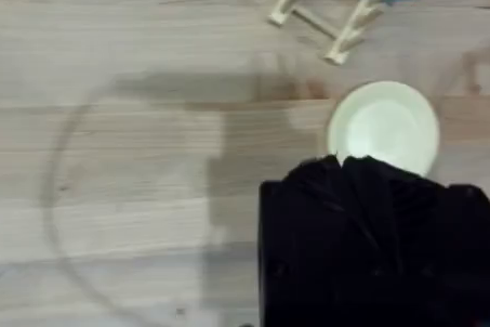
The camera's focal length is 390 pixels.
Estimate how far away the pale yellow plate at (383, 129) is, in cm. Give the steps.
True span ≈ 11.4 cm
Edge pixels: (331, 116), (440, 133)
Span in the image = √((440 − 331)² + (133 − 116)²) = 110 px
Depth = focal length × true span / span in the image = 390 × 11.4 / 110 = 40.4 cm
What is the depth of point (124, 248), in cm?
37.1
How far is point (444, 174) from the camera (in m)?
0.410
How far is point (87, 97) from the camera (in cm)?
36.1
